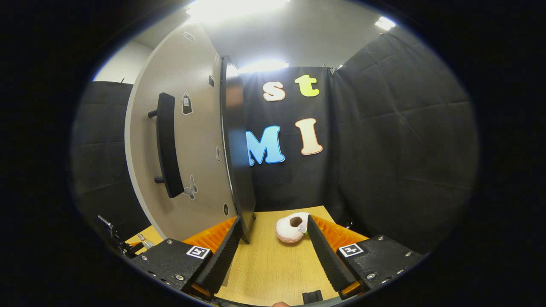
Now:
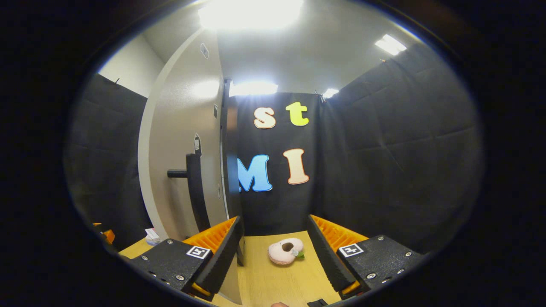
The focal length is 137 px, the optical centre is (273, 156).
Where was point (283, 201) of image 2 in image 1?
[297, 173]
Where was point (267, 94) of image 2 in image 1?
[275, 69]
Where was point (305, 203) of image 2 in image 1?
[320, 175]
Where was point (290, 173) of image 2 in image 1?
[303, 143]
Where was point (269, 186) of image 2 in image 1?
[282, 158]
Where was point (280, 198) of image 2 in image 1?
[293, 169]
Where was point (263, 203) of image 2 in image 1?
[276, 175]
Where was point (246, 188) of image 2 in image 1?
[259, 160]
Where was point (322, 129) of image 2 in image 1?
[334, 98]
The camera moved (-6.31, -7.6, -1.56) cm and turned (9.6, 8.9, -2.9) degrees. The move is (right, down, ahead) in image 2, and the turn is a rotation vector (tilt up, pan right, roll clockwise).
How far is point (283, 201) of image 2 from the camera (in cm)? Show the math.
In image 1: (297, 173)
Lens distortion: too large to triangulate
Depth by eye ≈ 97.5 cm
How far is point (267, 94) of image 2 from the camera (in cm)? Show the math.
In image 1: (275, 69)
Lens distortion: too large to triangulate
Depth by eye ≈ 123.1 cm
